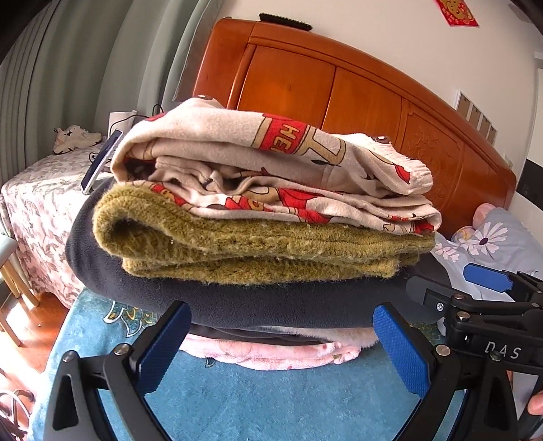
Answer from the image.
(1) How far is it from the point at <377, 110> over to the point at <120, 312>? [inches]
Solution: 32.7 in
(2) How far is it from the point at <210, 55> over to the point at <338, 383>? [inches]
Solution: 34.3 in
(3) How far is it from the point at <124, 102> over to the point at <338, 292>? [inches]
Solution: 40.0 in
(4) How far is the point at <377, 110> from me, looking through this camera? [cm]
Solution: 59.1 cm
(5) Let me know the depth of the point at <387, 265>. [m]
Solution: 0.143 m
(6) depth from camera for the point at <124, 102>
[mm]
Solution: 673 mm
